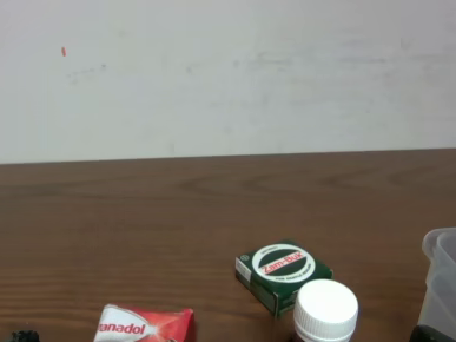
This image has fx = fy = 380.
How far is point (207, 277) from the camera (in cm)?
37.5
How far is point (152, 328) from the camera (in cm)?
27.4
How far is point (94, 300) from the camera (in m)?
0.355
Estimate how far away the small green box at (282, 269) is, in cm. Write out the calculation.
True size ≈ 6.4 cm
Edges: (251, 292), (307, 251)
Apparent size = √((307 - 251)² + (292 - 251)²) = 69 px
Depth = focal length × true size / apparent size = 380 × 6.4 / 69 = 35.2 cm
